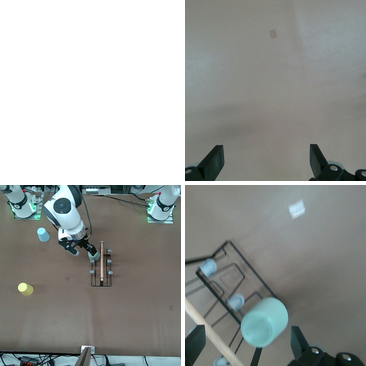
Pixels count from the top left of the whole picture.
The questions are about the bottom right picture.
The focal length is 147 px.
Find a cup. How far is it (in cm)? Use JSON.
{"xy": [265, 321], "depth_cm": 24.0}
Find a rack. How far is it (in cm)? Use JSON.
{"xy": [231, 266], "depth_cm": 37.1}
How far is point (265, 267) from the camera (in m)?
0.354
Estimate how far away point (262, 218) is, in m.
0.328
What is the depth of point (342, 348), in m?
0.361
